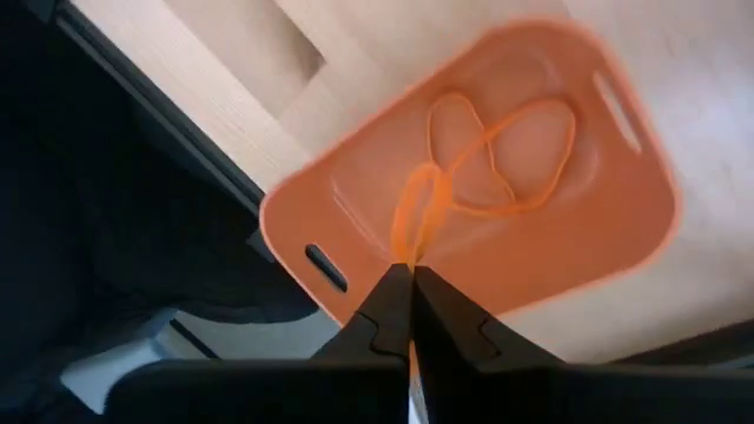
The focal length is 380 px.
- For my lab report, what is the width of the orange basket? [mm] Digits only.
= 111
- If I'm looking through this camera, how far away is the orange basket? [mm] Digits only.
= 182
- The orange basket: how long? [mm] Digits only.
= 155
